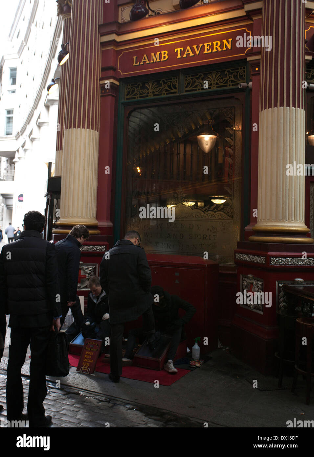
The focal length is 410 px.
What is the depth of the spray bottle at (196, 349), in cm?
566.4
